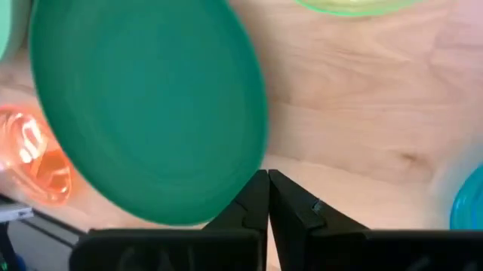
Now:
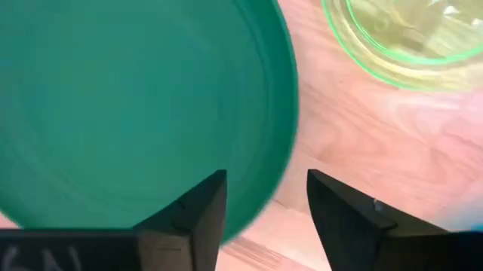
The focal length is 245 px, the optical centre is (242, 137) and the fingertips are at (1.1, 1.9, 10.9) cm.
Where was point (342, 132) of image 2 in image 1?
[327, 77]
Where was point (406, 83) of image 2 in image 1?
[373, 9]
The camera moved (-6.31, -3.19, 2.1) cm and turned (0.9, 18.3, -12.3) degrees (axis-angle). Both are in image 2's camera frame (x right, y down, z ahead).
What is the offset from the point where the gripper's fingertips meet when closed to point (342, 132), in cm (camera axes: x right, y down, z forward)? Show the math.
Same point in image 1: (327, 77)
Lens distortion: small
Corrected for the turn = (327, 77) rotated by (-0.9, -18.3, 12.3) degrees = (256, 95)
Disparity in x = 256 − 342 = -86 px
Pixels from centre = 256 − 242 = 14 px
Depth = (focal length × move right − pixels from centre × move ahead) / disparity = (245 × (-6.31) − 14 × 2.1) / (-86) = (-1545.95 − 29.4) / (-86) = -1575.35 / (-86) = 18.3 cm
Right of the camera = (x − centre x) × depth / focal length = (342 − 242) × 18.3 / 245 = 7.5 cm
Down from the camera = (y − centre y) × depth / focal length = (132 − 137) × 18.3 / 245 = -0.4 cm
From the fingertips = (right, down, depth) − fingertips = (7.5, -0.4, 18.3) − (1.1, 1.9, 10.9) = (6.4, -2.3, 7.4) cm
Between the fingers? no
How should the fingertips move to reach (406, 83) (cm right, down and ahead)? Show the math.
Same point in image 1: (373, 9)
Lens distortion: small
Corrected for the turn = (373, 9) rotated by (-0.9, -18.3, 12.3) degrees = (304, 48)
Disparity in x = 304 − 406 = -102 px
Pixels from centre = 304 − 242 = 62 px
Depth = (focal length × move right − pixels from centre × move ahead) / disparity = (245 × (-6.31) − 62 × 2.1) / (-102) = (-1545.95 − 130.2) / (-102) = -1676.15 / (-102) = 16.4 cm
Right of the camera = (x − centre x) × depth / focal length = (406 − 242) × 16.4 / 245 = 11.0 cm
Down from the camera = (y − centre y) × depth / focal length = (83 − 137) × 16.4 / 245 = -3.6 cm
From the fingertips = (right, down, depth) − fingertips = (11.0, -3.6, 16.4) − (1.1, 1.9, 10.9) = (9.9, -5.5, 5.5) cm
Between the fingers? no
